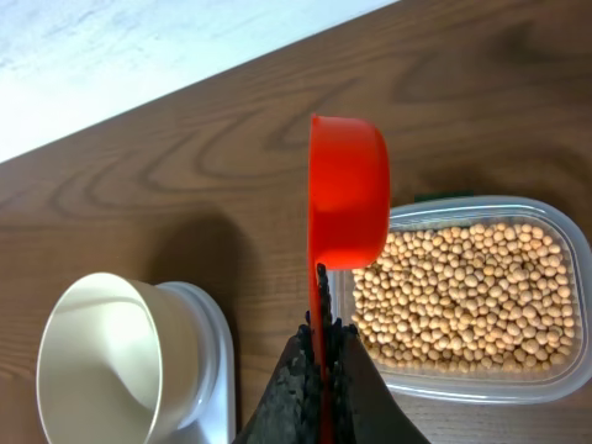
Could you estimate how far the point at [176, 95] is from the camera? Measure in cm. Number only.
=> 50.4
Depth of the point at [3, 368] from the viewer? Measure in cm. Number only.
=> 60.8
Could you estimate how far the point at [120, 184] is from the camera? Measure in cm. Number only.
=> 53.4
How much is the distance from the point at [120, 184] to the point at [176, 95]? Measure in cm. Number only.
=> 13.9
